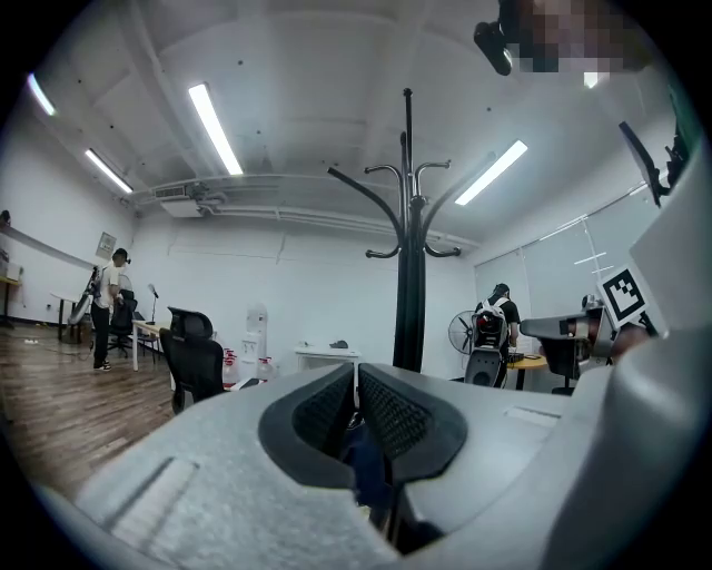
[INFO] the rack pole seen at (409, 278) camera depth: 0.3 m
[INFO] depth to the surface at (454, 168): 2.4 m
[INFO] camera range to the surface at (207, 223): 2.7 m
